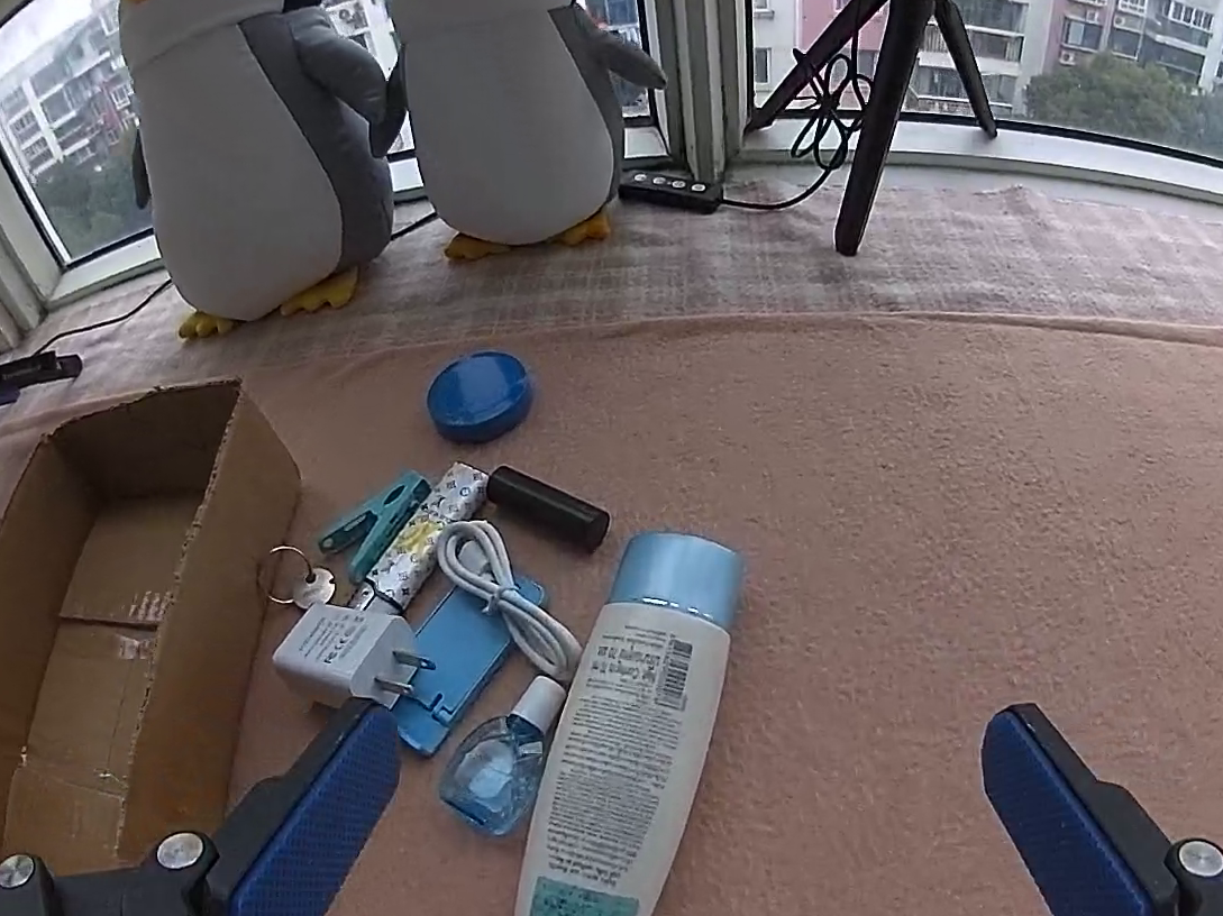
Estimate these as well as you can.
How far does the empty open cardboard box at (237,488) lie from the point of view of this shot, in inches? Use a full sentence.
The range from the camera to the empty open cardboard box at (237,488) is 9.4 inches.
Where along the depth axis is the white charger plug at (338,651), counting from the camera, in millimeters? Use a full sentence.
Measured from the camera, the white charger plug at (338,651) is 211 millimeters away.
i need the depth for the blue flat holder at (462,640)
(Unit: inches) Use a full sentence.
In camera coordinates, the blue flat holder at (462,640) has a depth of 9.4 inches.
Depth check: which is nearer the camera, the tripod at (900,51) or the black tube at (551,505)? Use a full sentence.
Measured from the camera, the closer of the tripod at (900,51) and the black tube at (551,505) is the black tube.
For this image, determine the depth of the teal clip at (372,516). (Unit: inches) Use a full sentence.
Relative to the camera, the teal clip at (372,516) sits at a depth of 10.7 inches.
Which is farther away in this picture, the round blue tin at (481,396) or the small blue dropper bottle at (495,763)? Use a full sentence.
Seen from the camera, of the round blue tin at (481,396) and the small blue dropper bottle at (495,763) the further one is the round blue tin.
